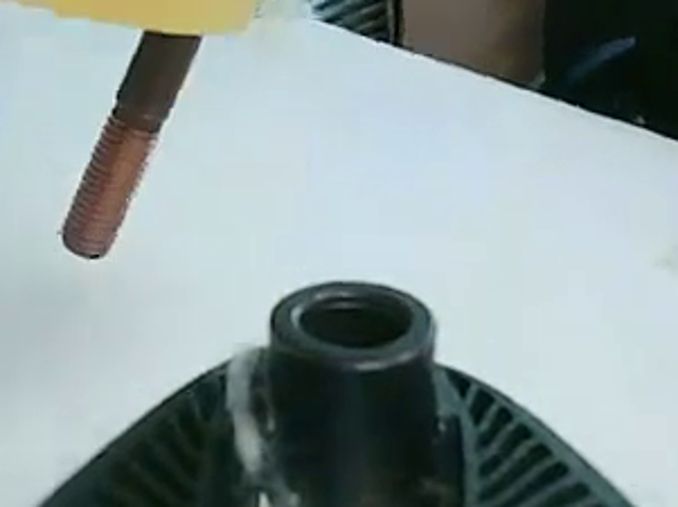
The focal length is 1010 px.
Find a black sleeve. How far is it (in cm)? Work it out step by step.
Position in the image: (345, 440)
Edges: (237, 449), (442, 449)
Apparent size = 442 − 237 = 205 px
True size ≈ 2.4 cm
Distance = focal length × true size / apparent size = 1010 × 2.4 / 205 = 11.8 cm
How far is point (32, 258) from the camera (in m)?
0.356
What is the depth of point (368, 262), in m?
0.356
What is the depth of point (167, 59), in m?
0.169
